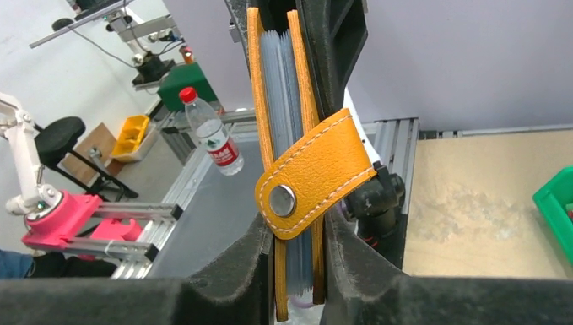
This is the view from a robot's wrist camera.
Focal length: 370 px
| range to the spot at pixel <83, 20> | 108.1 cm. |
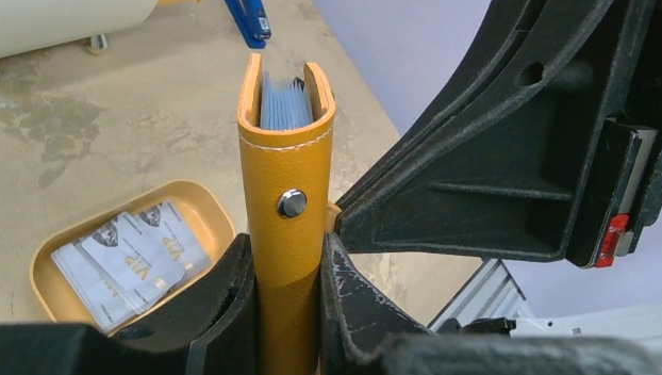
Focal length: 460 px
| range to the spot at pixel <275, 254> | 10.2 cm. |
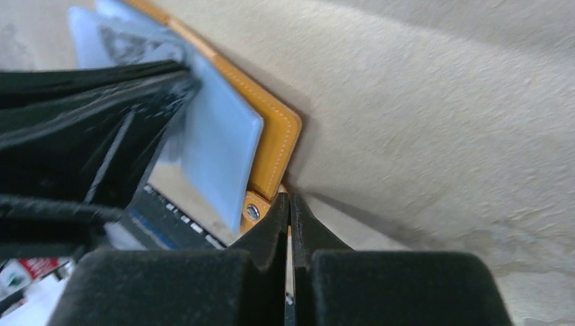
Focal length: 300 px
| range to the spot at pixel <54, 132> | 11.6 cm. |
